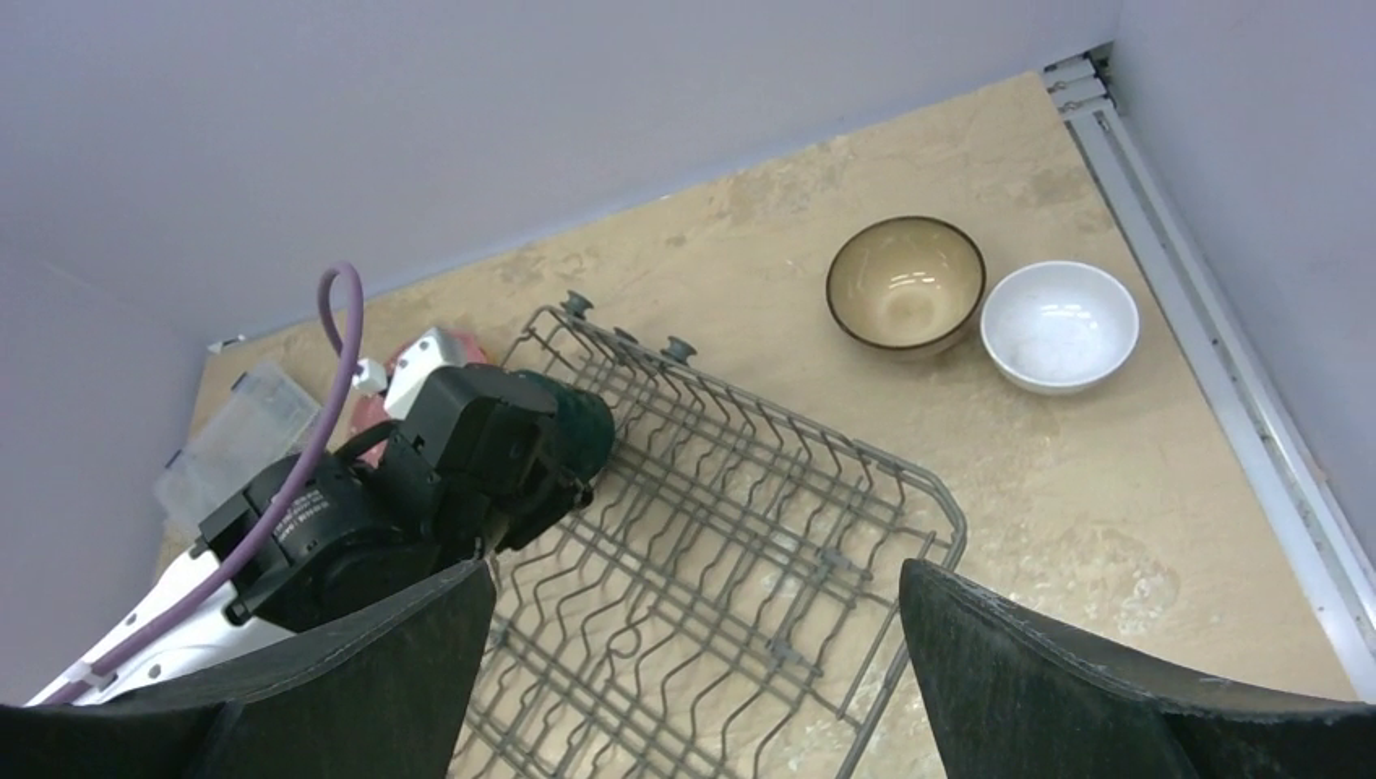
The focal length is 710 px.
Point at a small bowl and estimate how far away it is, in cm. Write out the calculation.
Location: (1058, 323)
Opposite edges: (1030, 266), (1090, 385)
Apparent size = √((1090 − 1030)² + (385 − 266)²) = 133 px
Physical size ≈ 10.6 cm
Depth = focal length × physical size / apparent size = 710 × 10.6 / 133 = 56.6 cm
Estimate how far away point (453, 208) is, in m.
0.81
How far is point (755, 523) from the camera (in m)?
0.61
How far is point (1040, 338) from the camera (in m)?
0.58
